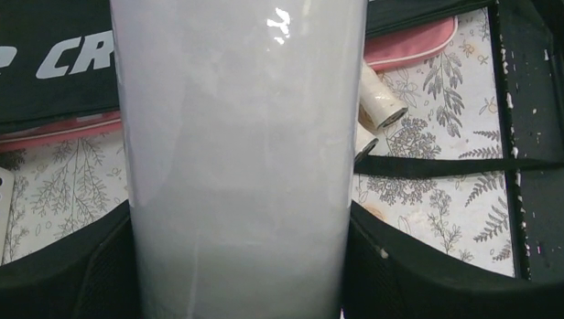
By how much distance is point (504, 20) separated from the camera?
39.6 centimetres

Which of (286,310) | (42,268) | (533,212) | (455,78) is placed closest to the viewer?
(42,268)

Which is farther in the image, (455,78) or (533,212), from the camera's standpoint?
(455,78)

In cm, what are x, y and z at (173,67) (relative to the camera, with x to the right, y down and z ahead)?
(-2.2, -1.9, 7.8)

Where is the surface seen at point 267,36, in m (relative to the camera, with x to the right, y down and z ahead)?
(-0.003, -0.025, 0.077)

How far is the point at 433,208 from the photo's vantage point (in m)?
0.350

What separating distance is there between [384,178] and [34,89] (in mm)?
341

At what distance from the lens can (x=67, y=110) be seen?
325 mm

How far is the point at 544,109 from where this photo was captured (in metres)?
0.368

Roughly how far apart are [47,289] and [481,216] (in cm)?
35.1

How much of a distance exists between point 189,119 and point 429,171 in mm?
314

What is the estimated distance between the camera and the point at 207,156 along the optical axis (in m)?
0.083

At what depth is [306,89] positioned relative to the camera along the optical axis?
0.273ft

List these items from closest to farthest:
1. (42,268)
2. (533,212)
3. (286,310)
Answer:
(42,268) < (286,310) < (533,212)

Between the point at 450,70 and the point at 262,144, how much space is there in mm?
355

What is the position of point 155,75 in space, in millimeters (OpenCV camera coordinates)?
(-27, -18, 80)

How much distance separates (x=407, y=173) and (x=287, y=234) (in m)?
0.287

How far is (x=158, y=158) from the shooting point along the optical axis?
3.35 inches

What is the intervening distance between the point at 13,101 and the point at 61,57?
0.069 metres

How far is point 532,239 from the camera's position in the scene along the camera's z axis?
33.8 centimetres

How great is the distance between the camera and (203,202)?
86 mm

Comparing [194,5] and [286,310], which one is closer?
[194,5]

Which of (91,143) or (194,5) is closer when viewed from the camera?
(194,5)
